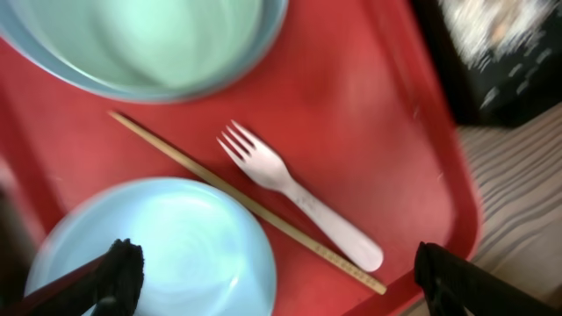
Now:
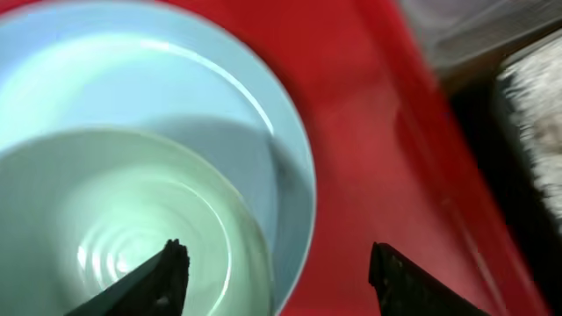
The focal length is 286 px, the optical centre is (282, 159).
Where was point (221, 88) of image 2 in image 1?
out of view
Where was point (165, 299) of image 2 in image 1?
on the gripper
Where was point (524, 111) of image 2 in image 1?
out of view
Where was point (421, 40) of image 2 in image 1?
out of view
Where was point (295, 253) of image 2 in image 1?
[274, 24]
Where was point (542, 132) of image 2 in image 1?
out of view
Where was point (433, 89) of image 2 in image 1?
out of view
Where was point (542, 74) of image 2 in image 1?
out of view
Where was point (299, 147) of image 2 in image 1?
out of view
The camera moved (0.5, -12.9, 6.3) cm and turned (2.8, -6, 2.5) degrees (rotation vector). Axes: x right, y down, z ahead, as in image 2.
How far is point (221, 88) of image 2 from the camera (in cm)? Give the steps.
Same point in image 1: out of view, so can't triangulate
Depth by eye ≈ 14.9 cm
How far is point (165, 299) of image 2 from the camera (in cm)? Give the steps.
Same point in image 1: it moves with the camera, so can't triangulate
Depth by eye ≈ 8.0 cm
